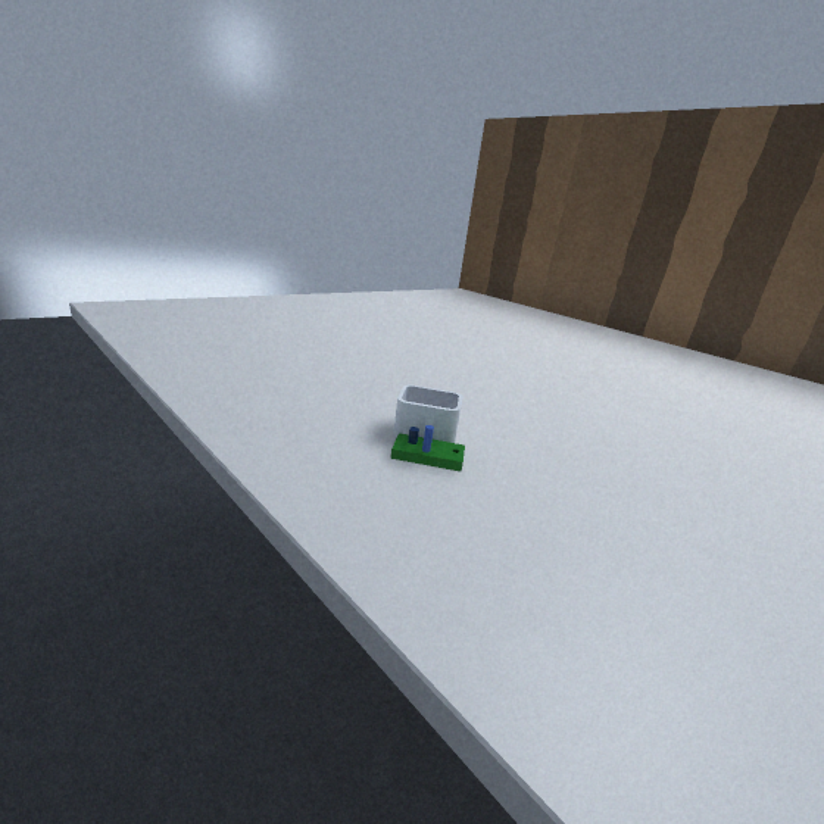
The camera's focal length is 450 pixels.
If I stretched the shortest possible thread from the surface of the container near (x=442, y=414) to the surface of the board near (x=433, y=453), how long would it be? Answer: About 0.5 cm
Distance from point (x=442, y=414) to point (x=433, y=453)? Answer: About 4.9 cm
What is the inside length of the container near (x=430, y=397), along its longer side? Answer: About 6.4 cm
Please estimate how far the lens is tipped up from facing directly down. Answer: About 66 degrees
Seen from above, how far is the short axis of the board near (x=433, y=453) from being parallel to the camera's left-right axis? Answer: About 84 degrees
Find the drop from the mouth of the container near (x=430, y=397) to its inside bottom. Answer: About 4.3 cm
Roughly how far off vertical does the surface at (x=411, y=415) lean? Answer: About 0 degrees
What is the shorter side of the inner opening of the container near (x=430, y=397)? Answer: About 5.0 cm
